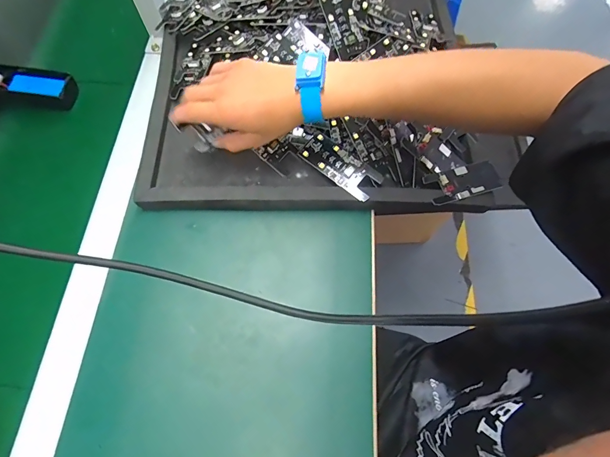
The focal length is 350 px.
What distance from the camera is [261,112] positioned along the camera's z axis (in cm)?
34.2

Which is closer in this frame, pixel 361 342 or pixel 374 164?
pixel 361 342

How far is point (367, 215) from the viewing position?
16.71 inches

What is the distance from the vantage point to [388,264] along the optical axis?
1168 millimetres

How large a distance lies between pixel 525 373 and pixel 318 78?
0.326 meters

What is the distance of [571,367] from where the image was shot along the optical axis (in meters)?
0.266

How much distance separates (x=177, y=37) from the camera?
49.4 cm

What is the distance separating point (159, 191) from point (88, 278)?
0.124 metres

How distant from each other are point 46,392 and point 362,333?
1.047 ft

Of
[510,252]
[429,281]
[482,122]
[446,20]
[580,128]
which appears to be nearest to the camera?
[580,128]

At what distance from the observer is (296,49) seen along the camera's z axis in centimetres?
43.9

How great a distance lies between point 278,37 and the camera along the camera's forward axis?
44.2 centimetres

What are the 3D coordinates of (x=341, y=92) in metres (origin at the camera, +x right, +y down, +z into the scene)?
(0.035, -0.131, 0.334)

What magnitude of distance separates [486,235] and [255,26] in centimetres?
86.3

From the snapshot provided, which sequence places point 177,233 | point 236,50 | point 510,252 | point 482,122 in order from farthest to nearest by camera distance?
point 510,252
point 236,50
point 177,233
point 482,122

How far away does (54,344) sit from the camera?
1.164 feet

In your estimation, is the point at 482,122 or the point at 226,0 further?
the point at 226,0

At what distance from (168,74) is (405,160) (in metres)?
0.327

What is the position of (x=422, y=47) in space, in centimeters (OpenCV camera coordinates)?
(16.5, -25.4, 48.6)

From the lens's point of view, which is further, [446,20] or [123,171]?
[446,20]

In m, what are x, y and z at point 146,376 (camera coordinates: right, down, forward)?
(-0.161, 0.151, 0.353)

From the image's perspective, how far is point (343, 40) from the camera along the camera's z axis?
43.2 centimetres

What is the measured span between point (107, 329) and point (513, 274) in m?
1.023
